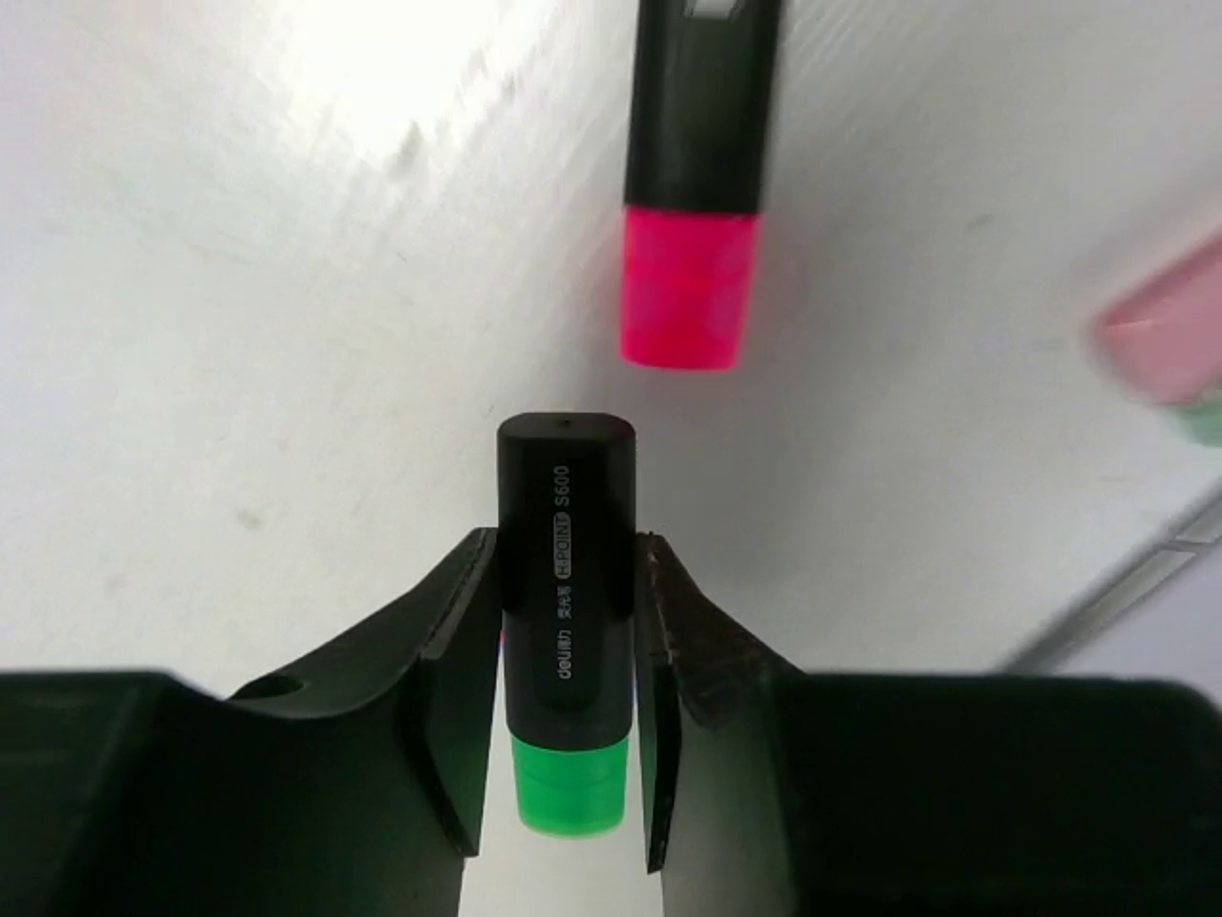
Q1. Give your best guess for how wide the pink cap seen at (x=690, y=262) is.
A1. roughly 1.1 inches

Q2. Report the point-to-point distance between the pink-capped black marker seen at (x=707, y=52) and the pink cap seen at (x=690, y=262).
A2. roughly 1.5 inches

